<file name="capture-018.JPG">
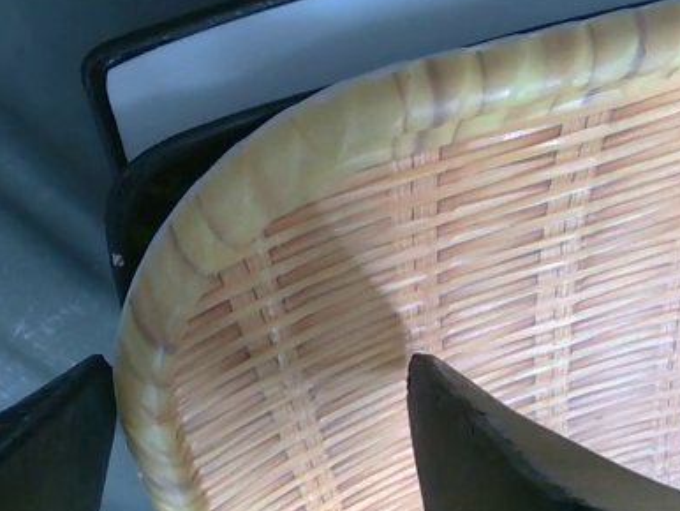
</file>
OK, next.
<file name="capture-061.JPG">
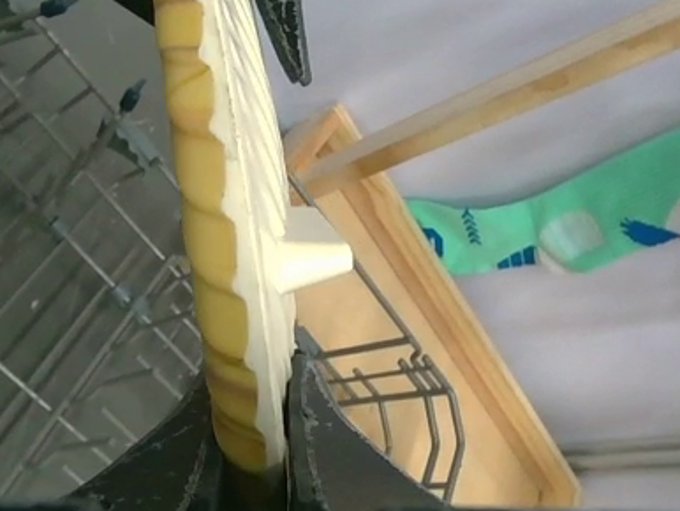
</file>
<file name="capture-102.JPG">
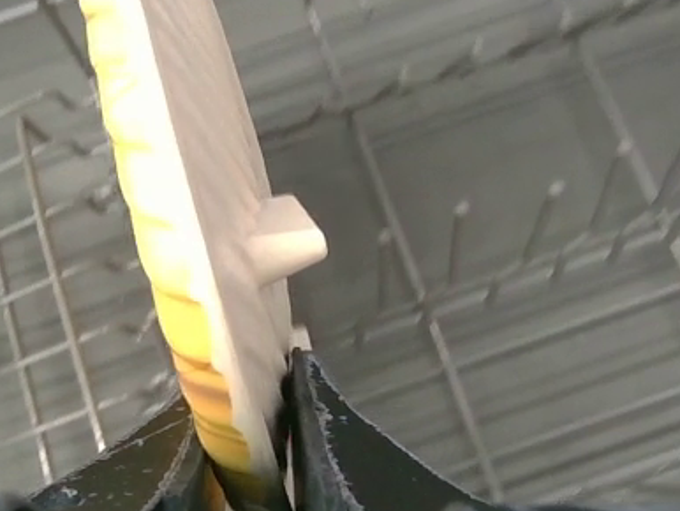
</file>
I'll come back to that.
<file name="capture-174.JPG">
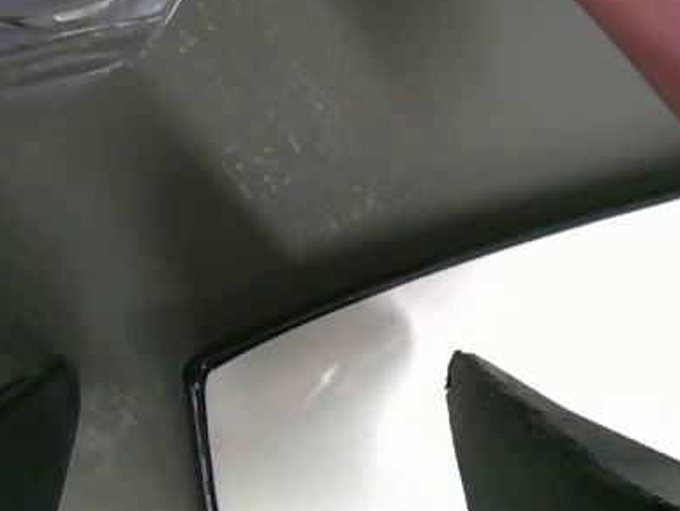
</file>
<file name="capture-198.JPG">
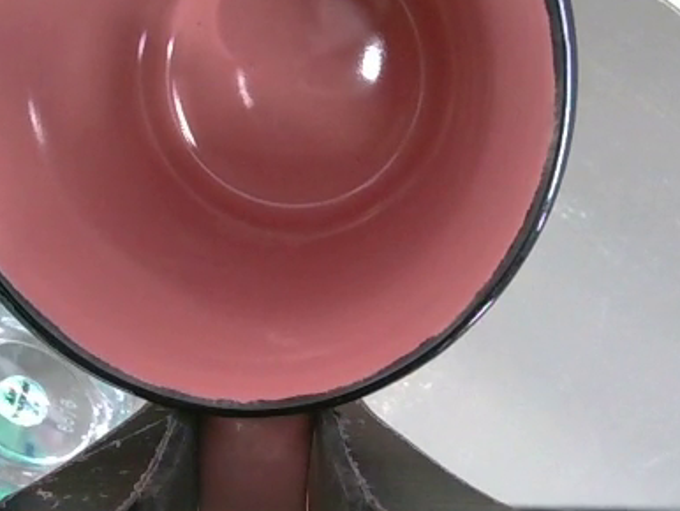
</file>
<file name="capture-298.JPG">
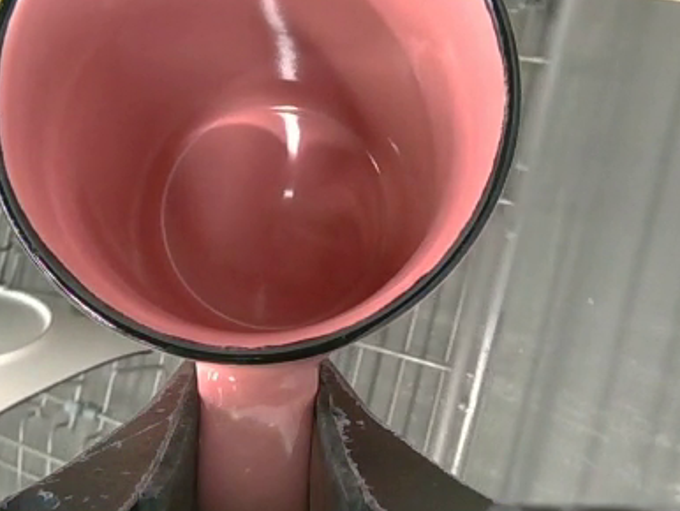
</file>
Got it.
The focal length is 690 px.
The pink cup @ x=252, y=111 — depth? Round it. about 0.17 m
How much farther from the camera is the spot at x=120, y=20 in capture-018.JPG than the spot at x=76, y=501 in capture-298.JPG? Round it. 0.06 m
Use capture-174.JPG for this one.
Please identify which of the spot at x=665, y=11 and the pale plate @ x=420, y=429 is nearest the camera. the spot at x=665, y=11
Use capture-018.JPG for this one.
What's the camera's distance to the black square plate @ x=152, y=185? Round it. about 0.11 m
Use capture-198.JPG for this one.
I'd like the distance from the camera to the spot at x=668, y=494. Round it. about 0.23 m
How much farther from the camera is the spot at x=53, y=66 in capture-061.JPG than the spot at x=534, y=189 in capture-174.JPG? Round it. 0.29 m
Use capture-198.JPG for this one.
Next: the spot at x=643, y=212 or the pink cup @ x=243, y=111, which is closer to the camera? the pink cup @ x=243, y=111
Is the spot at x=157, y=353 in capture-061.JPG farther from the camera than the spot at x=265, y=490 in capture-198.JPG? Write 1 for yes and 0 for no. 1
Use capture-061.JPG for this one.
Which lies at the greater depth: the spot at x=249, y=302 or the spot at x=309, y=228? the spot at x=309, y=228
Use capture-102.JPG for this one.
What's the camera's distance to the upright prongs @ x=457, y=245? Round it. about 0.34 m
